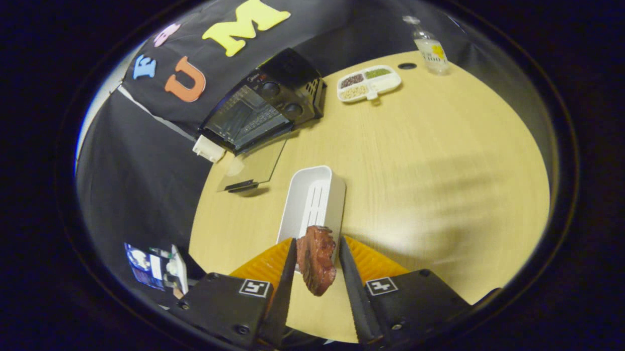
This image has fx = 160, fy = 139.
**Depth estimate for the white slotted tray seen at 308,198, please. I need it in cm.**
25.0 cm

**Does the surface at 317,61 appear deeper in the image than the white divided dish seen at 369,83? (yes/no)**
Yes

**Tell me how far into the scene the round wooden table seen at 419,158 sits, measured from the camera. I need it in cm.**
18.5 cm

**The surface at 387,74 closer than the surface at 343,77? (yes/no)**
Yes

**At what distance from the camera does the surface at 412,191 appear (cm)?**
16.9 cm

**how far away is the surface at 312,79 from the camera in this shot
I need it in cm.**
38.3 cm

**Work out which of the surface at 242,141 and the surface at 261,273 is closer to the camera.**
The surface at 261,273

